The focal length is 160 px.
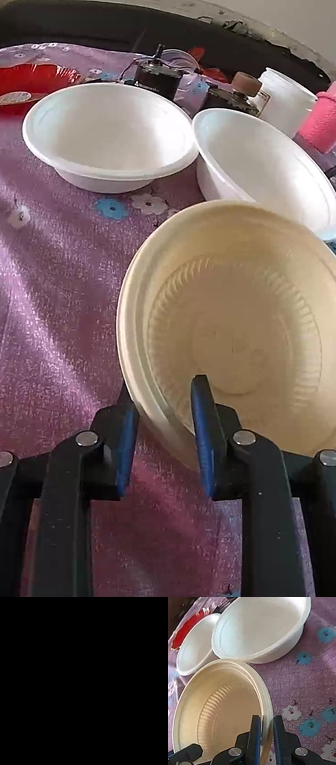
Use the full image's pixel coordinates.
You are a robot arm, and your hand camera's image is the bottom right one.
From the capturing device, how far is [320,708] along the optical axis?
0.15m

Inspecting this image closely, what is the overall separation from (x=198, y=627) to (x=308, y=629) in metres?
0.22

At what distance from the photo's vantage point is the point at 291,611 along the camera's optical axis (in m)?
0.22

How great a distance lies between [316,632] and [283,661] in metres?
0.06

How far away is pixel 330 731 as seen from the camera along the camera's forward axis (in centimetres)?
13.5

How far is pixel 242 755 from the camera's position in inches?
3.02

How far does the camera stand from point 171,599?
4.302 feet

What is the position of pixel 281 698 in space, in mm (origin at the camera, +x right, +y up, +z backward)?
(34, -20, -183)

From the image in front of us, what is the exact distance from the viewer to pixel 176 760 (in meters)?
0.14

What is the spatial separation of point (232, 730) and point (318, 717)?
9.6 centimetres

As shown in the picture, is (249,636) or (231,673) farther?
(249,636)

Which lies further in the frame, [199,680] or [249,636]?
[249,636]

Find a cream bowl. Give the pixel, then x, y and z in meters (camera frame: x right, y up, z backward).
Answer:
(219,704), at (-0.041, -0.029, -0.200)

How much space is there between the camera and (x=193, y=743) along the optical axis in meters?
0.18

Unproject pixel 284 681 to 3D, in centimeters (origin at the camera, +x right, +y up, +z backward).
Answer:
(4.0, -0.1, -19.2)

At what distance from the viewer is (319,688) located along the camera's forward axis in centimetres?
16.2

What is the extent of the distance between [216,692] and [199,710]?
1.33 inches

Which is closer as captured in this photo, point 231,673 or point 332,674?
point 332,674
